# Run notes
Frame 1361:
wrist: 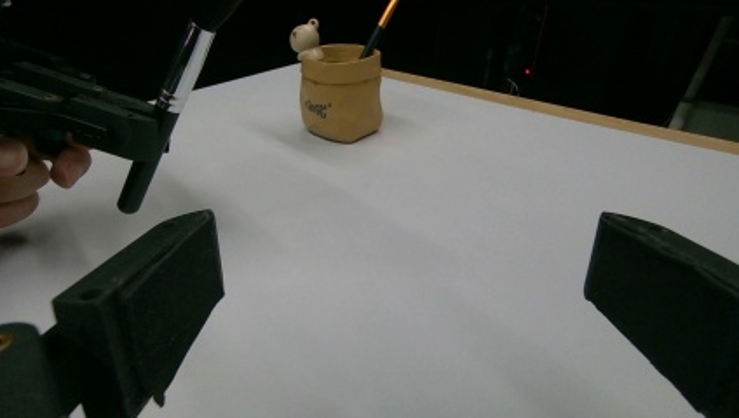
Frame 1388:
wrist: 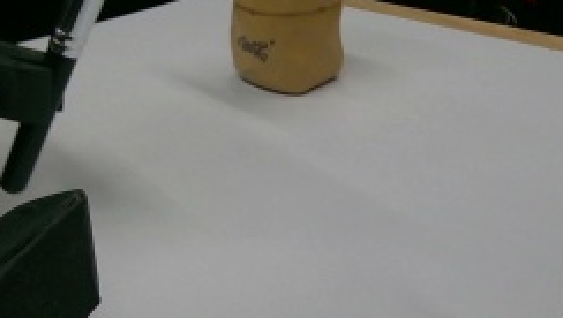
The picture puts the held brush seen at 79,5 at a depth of 19.5 cm.
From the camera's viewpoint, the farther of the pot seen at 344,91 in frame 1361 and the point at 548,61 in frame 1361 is the point at 548,61 in frame 1361.
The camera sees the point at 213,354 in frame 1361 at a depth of 17.8 cm.
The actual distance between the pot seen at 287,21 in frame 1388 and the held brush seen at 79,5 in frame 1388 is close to 16.4 cm.
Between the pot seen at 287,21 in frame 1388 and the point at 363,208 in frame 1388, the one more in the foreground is the point at 363,208 in frame 1388.
